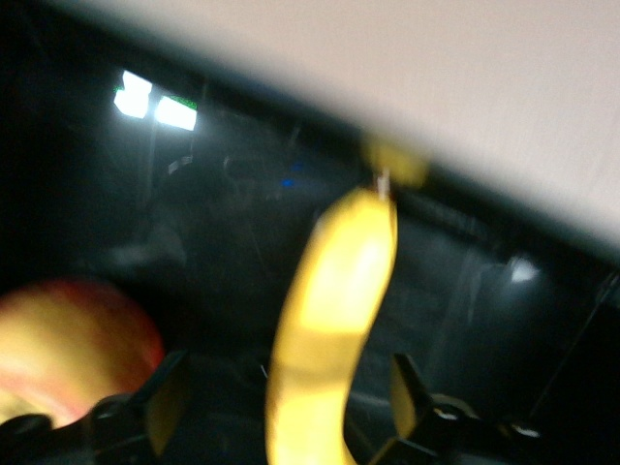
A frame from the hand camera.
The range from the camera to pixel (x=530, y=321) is 8 inches.
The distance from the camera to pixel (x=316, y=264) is 6 inches.
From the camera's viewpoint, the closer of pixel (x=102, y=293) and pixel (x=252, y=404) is pixel (x=102, y=293).
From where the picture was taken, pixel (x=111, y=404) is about 4 inches away.
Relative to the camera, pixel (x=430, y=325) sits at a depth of 8 inches.
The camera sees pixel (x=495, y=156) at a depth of 7 inches.
